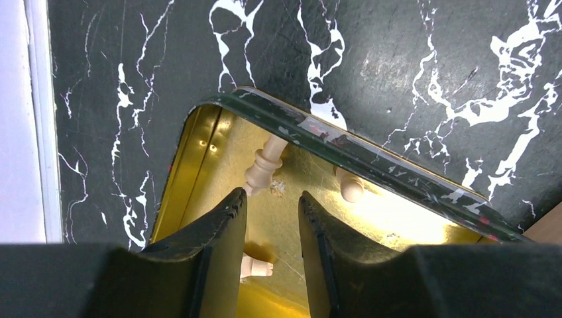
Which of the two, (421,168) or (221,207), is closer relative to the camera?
(221,207)

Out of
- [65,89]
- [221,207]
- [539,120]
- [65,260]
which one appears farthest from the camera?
[65,89]

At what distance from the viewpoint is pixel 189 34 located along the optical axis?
0.522 feet

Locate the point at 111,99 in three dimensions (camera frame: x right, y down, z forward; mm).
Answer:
(-105, -40, 180)

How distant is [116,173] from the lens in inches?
7.83

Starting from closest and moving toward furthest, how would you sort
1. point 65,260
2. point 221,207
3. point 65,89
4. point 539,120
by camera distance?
point 65,260 < point 221,207 < point 539,120 < point 65,89

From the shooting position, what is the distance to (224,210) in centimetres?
11.0

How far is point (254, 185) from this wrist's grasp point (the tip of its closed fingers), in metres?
0.014

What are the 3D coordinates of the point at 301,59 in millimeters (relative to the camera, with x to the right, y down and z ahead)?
(14, -55, 154)

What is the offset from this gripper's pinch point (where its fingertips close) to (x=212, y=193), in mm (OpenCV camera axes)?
(-39, 3, 37)

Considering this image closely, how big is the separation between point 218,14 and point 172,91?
51mm

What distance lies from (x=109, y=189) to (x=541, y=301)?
229mm

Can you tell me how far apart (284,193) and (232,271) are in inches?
3.18

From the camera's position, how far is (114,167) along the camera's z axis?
0.197 meters

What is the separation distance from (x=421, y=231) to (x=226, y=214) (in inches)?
4.99

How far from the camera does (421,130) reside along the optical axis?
156 millimetres

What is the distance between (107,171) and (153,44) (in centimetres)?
9.6

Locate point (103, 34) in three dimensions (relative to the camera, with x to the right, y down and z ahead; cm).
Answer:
(-10.2, -7.5, 16.7)

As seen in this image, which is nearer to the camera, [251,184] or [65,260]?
[65,260]

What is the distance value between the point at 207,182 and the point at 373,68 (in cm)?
11.9

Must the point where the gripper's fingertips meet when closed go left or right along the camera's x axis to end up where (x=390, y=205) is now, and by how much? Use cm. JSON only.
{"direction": "right", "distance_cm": 7.0}

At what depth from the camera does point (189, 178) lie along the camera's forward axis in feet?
0.588

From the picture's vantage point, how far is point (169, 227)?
185 millimetres

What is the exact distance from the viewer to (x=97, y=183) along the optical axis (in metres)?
0.205

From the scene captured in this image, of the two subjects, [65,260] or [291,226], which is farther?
[291,226]

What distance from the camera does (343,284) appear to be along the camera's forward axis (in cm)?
5.5

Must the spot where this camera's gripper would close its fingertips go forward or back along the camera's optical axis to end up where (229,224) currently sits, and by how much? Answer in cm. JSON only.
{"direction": "back", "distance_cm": 5.2}
